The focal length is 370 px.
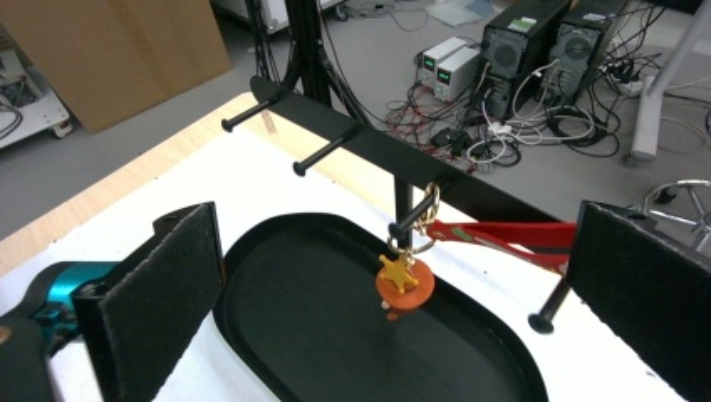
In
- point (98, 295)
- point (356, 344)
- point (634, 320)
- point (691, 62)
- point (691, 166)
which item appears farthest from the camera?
point (691, 62)

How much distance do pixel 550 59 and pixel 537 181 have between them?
0.520 metres

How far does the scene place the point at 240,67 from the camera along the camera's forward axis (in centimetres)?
191.7

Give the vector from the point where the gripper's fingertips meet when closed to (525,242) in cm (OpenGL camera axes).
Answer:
(6.2, -1.1, -3.8)

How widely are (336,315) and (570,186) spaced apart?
3.816 feet

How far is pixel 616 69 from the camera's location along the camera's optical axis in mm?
1564

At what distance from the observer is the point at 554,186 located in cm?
121.8

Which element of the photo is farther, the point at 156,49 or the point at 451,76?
the point at 156,49

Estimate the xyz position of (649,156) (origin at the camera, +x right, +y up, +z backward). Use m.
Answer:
(0.983, 0.147, -1.206)

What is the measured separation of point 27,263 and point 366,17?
2.209 meters

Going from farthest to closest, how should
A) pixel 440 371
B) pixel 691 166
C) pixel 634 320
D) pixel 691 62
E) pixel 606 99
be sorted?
pixel 691 62 > pixel 606 99 > pixel 691 166 > pixel 440 371 > pixel 634 320

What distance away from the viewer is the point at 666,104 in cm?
144.7

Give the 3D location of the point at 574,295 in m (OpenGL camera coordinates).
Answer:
(0.199, -0.087, -0.329)

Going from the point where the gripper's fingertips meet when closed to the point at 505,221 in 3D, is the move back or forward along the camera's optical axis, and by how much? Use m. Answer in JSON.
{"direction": "forward", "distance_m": 0.051}

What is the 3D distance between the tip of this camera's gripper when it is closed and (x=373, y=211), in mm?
289

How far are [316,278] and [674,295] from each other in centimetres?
30.8

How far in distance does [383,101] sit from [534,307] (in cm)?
141.8

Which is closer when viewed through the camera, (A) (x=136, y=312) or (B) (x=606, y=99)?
(A) (x=136, y=312)

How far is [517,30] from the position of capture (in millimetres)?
1218

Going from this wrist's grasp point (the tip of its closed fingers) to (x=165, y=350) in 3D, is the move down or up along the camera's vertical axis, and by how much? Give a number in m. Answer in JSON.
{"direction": "down", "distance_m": 0.022}

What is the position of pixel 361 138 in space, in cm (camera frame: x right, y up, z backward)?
(0.4, 3.5, -20.4)

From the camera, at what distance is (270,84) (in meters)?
0.234

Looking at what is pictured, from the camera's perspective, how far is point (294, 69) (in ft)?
4.319

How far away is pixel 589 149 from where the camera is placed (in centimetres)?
131.7

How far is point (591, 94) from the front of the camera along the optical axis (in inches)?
59.24

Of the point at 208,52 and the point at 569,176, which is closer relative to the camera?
the point at 569,176

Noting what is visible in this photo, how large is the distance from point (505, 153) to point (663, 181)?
1.645 feet
